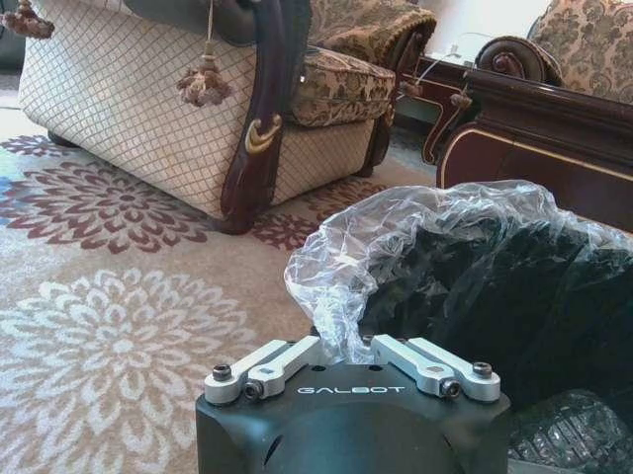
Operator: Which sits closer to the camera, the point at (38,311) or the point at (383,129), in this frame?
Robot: the point at (38,311)
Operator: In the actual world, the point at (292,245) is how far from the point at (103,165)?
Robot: 27.4 in
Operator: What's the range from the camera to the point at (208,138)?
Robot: 35.9 in
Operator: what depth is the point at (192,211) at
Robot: 42.9 in
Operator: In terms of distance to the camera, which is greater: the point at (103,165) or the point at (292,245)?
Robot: the point at (103,165)
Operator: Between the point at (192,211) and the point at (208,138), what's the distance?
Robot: 10.1 in
